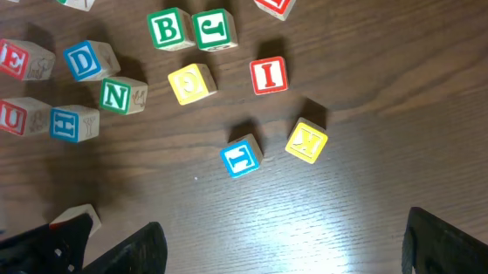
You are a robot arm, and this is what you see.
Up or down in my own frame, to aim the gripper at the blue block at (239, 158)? Move the gripper down.
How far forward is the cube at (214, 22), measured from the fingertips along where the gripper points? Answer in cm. Close to 19.3 cm.
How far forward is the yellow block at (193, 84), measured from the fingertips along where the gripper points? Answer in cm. Close to 18.3 cm.
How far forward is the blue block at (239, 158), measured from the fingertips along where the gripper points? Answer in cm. Close to 16.5 cm.
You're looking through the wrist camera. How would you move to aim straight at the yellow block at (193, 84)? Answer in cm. Move 7.7 cm left and 0.6 cm up.
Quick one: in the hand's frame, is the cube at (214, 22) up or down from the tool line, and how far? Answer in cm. Move the gripper 5.8 cm up.
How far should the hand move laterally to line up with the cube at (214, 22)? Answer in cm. It comes to 5.6 cm left.
